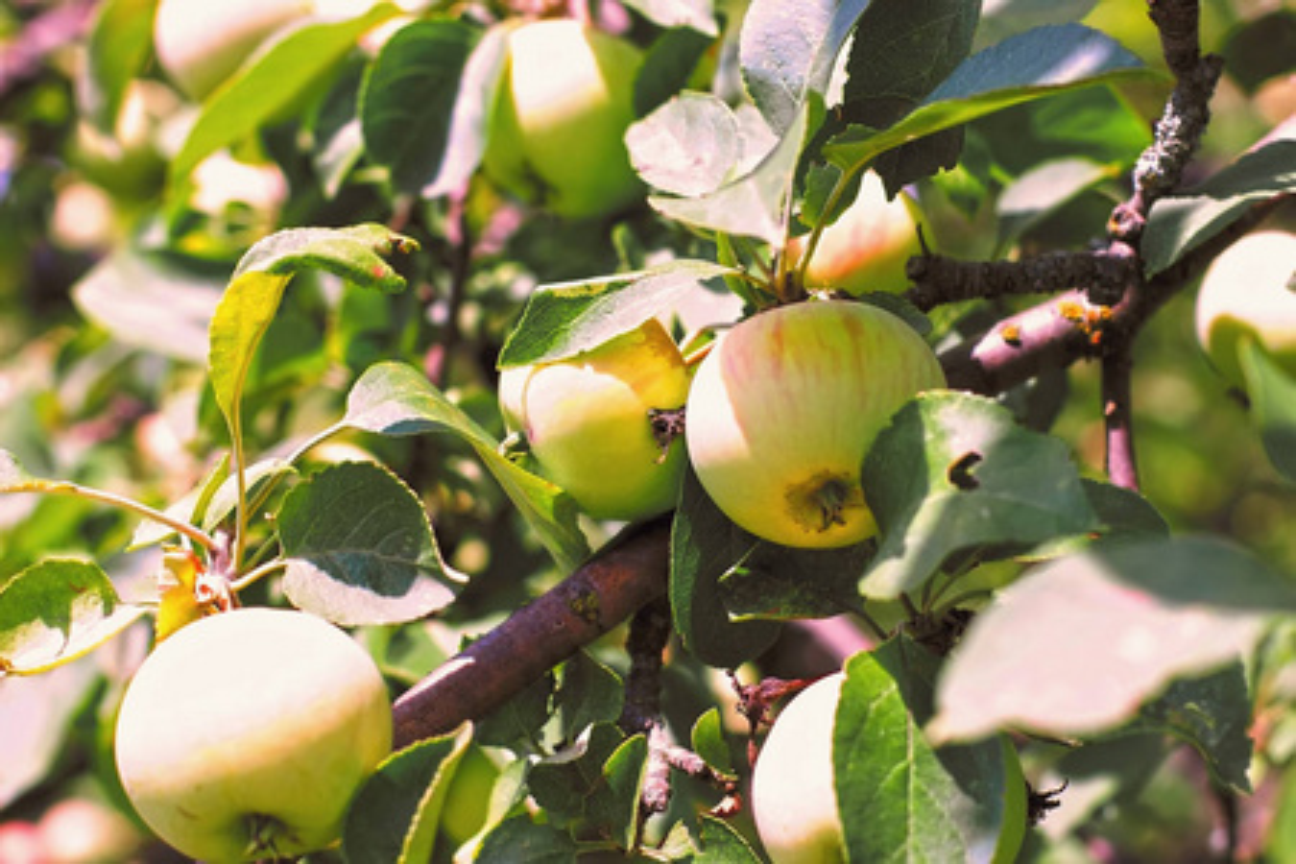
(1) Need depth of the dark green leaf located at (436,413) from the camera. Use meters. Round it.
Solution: approximately 0.49m
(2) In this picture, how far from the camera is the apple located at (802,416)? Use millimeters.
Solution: approximately 461mm
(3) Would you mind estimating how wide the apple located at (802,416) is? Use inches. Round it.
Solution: approximately 2in
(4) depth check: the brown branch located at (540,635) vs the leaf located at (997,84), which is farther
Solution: the brown branch
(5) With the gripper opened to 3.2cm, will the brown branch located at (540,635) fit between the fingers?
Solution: yes
